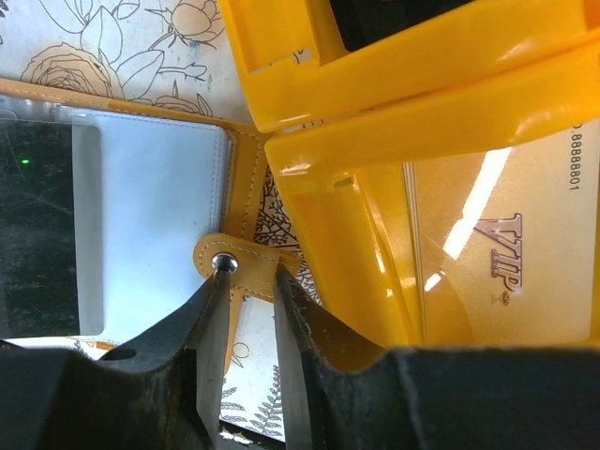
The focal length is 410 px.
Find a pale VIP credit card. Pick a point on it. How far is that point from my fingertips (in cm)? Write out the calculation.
Where the fingertips would meet: pixel (251, 279), depth ~ 14.9 cm
Pale VIP credit card: pixel (504, 202), depth ~ 13.1 cm
Forward = object depth - fingertip depth = 13.1 - 14.9 = -1.8 cm
Right of the fingertips ~ 8.3 cm
Down from the fingertips ~ -2.7 cm
Distance = sqrt(forward**2 + right**2 + down**2) = sqrt((-1.8)**2 + 8.3**2 + (-2.7)**2) = 8.9 cm
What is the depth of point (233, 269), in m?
0.15
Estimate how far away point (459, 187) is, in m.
0.13
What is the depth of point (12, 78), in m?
0.15
